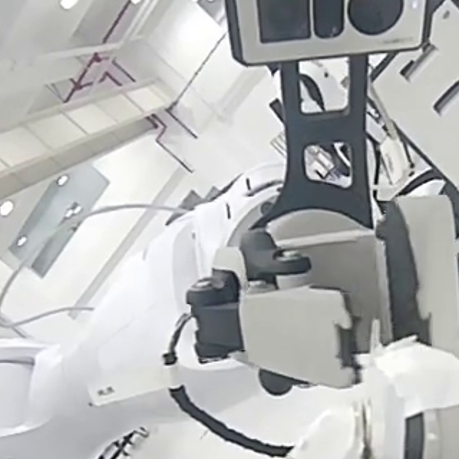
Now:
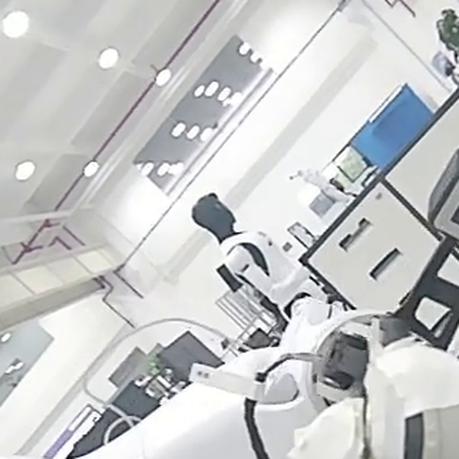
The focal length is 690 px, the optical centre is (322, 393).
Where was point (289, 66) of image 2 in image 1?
out of view
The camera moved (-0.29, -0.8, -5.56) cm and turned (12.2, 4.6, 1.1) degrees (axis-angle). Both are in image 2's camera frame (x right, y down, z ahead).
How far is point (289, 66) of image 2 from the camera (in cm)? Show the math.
Match in image 1: out of view, so can't triangulate
Estimated depth ≈ 544.5 cm
